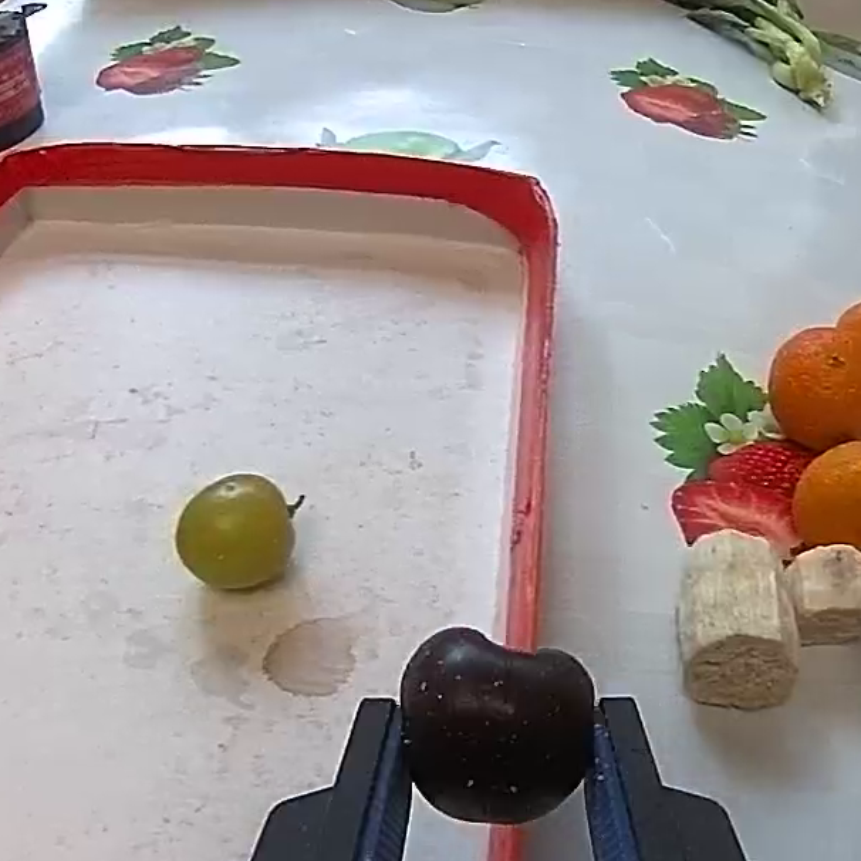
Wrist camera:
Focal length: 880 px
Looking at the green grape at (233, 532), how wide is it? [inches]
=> Close to 1 inch.
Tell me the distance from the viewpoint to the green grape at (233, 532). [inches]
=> Roughly 7 inches from the viewpoint.
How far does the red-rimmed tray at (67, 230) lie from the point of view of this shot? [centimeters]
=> Looks like 29 centimeters.
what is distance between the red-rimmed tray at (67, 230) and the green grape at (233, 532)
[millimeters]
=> Estimated: 177 millimeters.
